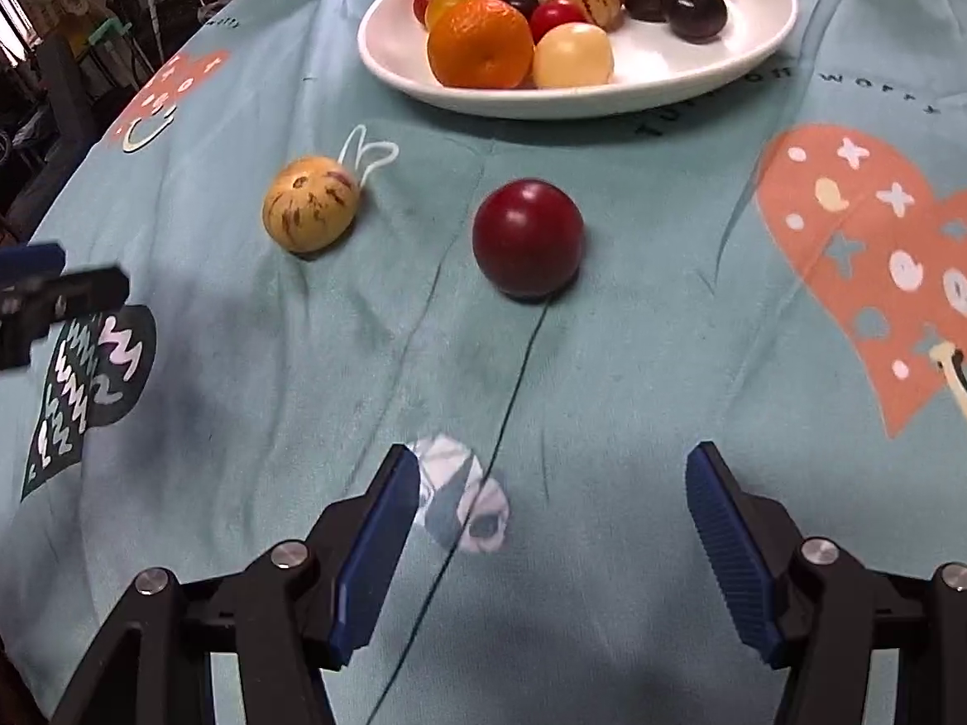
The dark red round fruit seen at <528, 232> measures 0.038 m across.
